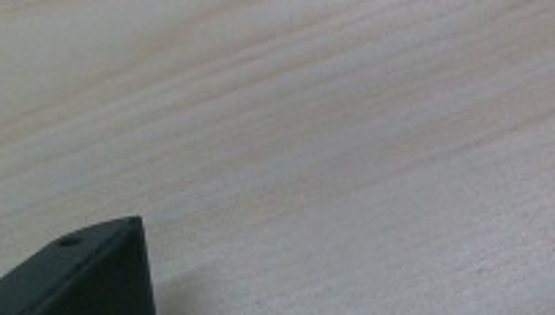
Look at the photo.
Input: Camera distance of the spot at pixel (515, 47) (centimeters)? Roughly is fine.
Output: 13 cm.
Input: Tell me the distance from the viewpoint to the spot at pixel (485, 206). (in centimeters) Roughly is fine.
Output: 12 cm.
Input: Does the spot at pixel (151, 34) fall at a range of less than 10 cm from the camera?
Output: No.
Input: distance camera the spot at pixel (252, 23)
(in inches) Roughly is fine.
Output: 6 in.
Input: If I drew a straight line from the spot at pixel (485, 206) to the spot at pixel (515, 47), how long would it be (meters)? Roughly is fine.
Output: 0.04 m.
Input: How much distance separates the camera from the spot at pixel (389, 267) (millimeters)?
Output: 115 mm.
